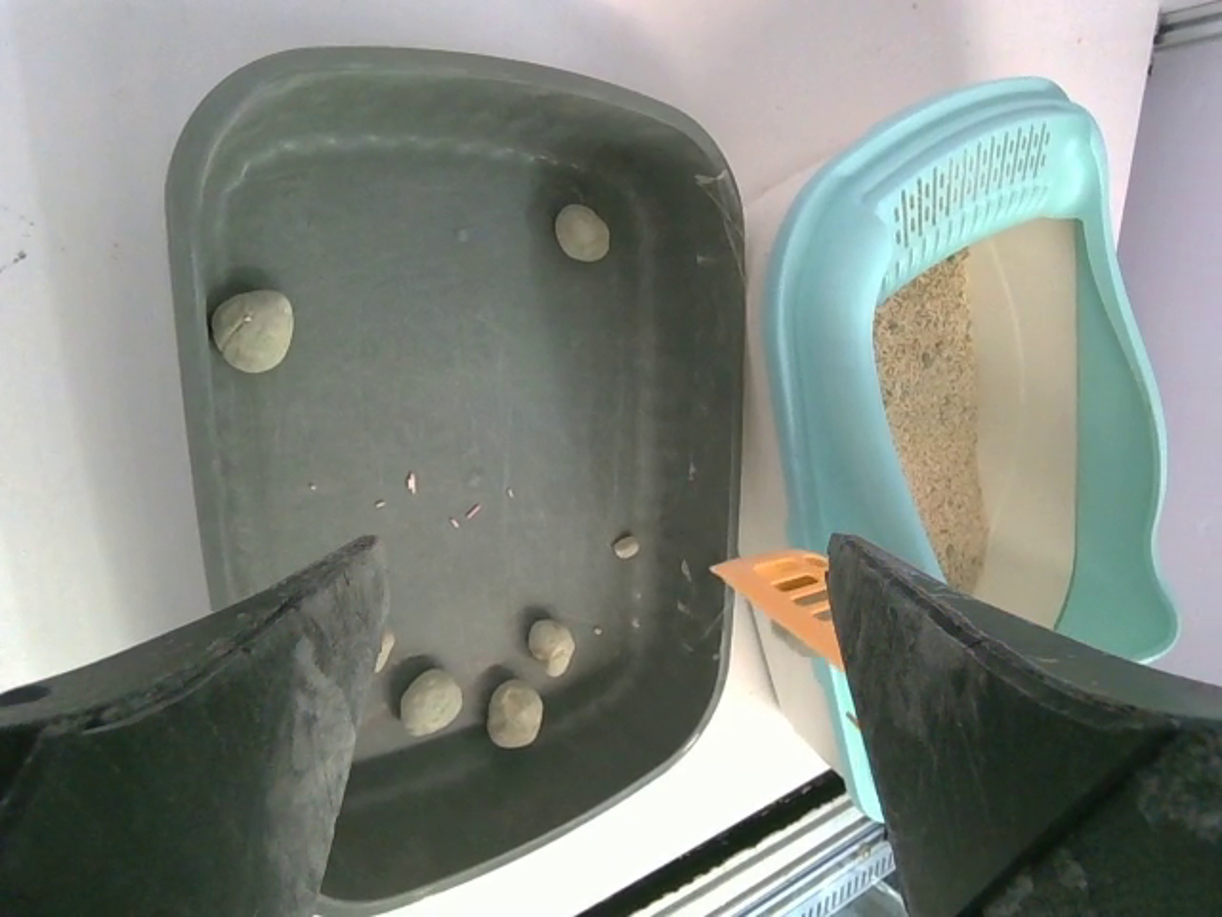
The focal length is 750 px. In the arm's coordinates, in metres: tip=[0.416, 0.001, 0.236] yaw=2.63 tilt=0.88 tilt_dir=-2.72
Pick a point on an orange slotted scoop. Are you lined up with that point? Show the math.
Orange slotted scoop: at (783, 583)
Going straight down, the gripper lands at: (316, 418)
Offset right in the image ≈ 0.098 m
Offset up in the image ≈ -0.042 m
Image right, in the arm's axes = (cos(yaw), sin(yaw)) = (cos(2.63), sin(2.63)) = (-0.872, 0.490)
Image up, in the arm's axes = (-sin(yaw), cos(yaw)) = (-0.490, -0.872)
Move = offset right × image right + offset up × image up = 0.098 × (-0.872, 0.490) + (-0.042) × (-0.490, -0.872) = (-0.065, 0.085) m
New position = tip + move = (0.416, 0.001) + (-0.065, 0.085) = (0.351, 0.086) m
Length of the move = √((-0.065)² + 0.085²) = 0.107 m
Lined up (within 0.02 m)? 0.107 ≥ 0.02, so no
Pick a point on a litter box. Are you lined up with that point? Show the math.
Litter box: at (489, 402)
Going straight down, the gripper lands at: (316, 418)
Offset right in the image ≈ 0.084 m
Offset up in the image ≈ 0.000 m
Image right, in the arm's axes = (cos(yaw), sin(yaw)) = (cos(2.63), sin(2.63)) = (-0.872, 0.490)
Image up, in the arm's axes = (-sin(yaw), cos(yaw)) = (-0.490, -0.872)
Move = offset right × image right + offset up × image up = 0.084 × (-0.872, 0.490) + 0.000 × (-0.490, -0.872) = (-0.073, 0.041) m
New position = tip + move = (0.416, 0.001) + (-0.073, 0.041) = (0.343, 0.042) m
Length of the move = √((-0.073)² + 0.041²) = 0.084 m
Lined up (within 0.02 m)? 0.084 ≥ 0.02, so no
